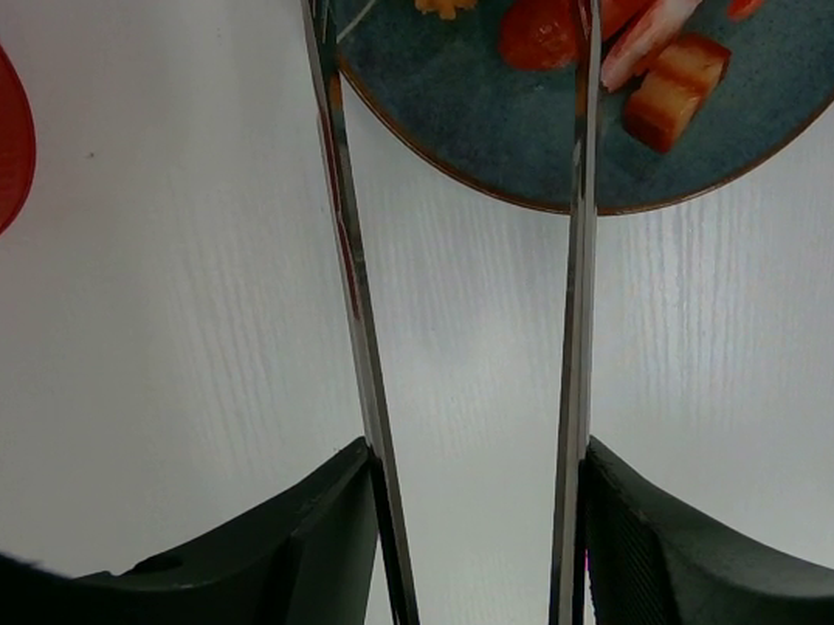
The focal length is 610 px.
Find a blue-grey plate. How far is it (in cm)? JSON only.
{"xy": [492, 124], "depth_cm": 21.5}
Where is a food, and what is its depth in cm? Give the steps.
Location: (689, 69)
Endpoints: (649, 69), (700, 107)
Apparent size = √((700 − 649)² + (107 − 69)²) = 64 px
Actual size ≈ 2.2 cm
Distance from the camera = focal length × actual size ÷ apparent size = 610 × 2.2 ÷ 64 = 21.0 cm
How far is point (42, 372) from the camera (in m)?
0.255
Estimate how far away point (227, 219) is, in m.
0.237
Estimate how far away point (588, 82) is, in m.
0.216
